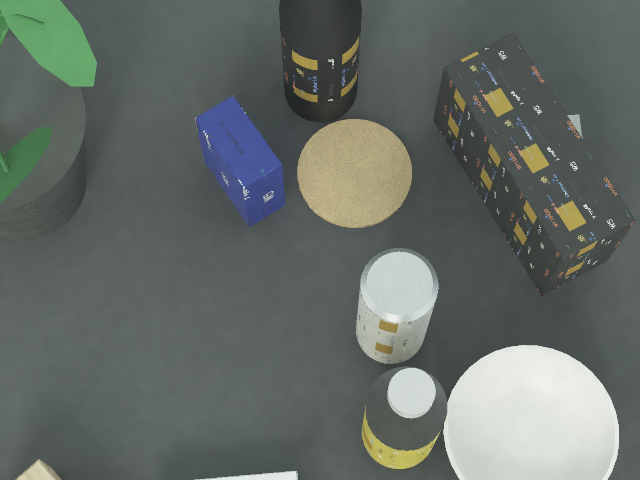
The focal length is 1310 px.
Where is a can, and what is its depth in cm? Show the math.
Location: (395, 304)
Endpoints: (358, 302), (432, 309)
Size in pixels = √((432 - 358)² + (309 - 302)²) = 74 px
True size ≈ 5.1 cm
Distance from the camera = focal length · true size / size in pixels = 1310 · 5.1 / 74 = 90.3 cm
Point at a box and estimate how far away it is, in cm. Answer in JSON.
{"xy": [241, 160], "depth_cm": 96.2}
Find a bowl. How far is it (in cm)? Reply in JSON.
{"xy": [530, 419], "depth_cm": 98.9}
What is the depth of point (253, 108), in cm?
107.3
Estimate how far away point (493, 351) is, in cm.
100.9
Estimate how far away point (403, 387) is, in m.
0.83
